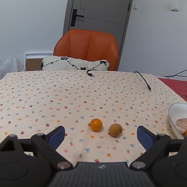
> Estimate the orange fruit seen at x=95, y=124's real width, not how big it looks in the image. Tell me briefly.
Looks like 2.6cm.
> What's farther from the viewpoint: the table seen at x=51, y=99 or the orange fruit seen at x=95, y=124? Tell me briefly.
the table
